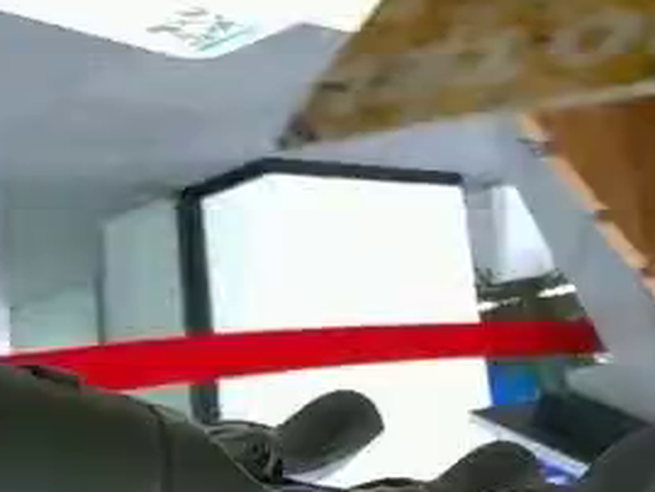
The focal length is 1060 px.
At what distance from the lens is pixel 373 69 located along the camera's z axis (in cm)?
11.9

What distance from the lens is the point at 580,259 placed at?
5.123 feet

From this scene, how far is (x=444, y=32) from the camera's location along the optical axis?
118 millimetres

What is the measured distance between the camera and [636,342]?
4.815 feet

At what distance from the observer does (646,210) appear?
0.211 m

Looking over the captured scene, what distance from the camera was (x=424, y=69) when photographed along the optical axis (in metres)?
0.113

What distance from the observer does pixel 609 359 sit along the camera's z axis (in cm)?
149.2

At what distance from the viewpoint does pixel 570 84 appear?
9.6 centimetres
